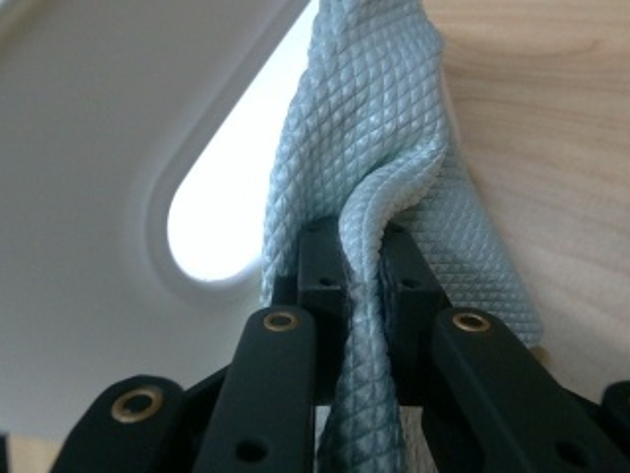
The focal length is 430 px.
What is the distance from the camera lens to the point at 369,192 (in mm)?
103

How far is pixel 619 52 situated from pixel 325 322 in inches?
7.50

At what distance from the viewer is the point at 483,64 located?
220 millimetres

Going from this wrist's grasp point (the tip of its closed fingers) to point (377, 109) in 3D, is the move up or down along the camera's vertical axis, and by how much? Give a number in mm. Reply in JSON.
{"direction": "up", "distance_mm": 39}

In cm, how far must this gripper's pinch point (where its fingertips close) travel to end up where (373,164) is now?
2.7

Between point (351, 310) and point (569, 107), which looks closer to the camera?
point (351, 310)

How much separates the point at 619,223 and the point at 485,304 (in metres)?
0.062

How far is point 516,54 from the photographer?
8.37 inches

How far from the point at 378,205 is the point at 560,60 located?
0.156m

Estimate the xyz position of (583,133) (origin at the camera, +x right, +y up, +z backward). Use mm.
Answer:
(107, 41, -171)

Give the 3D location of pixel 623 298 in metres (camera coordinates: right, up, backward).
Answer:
(0.095, -0.019, -0.133)

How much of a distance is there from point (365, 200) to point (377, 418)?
0.049 meters

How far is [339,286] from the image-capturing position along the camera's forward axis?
7.8cm

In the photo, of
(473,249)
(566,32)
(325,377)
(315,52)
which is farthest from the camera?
(566,32)

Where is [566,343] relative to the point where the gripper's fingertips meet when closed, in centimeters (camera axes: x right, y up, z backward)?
(7.1, -2.7, -2.2)

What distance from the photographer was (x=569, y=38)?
20.1cm

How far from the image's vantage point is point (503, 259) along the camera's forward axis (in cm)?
13.2

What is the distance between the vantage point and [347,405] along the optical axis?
0.236 feet

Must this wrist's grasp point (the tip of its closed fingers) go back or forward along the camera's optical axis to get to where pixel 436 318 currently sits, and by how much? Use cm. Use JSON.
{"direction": "back", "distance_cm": 4.0}

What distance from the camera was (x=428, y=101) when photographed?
0.114 m

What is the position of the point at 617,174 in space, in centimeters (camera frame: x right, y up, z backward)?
(10.9, 2.2, -15.5)

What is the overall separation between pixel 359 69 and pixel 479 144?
0.106m

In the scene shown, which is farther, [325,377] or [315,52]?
[315,52]

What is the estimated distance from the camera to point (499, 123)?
194mm

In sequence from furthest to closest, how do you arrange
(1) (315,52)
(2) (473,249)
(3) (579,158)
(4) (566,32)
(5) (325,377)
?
(4) (566,32) > (3) (579,158) > (2) (473,249) > (1) (315,52) > (5) (325,377)

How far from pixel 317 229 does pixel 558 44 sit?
0.175m

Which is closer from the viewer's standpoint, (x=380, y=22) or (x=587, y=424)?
(x=587, y=424)
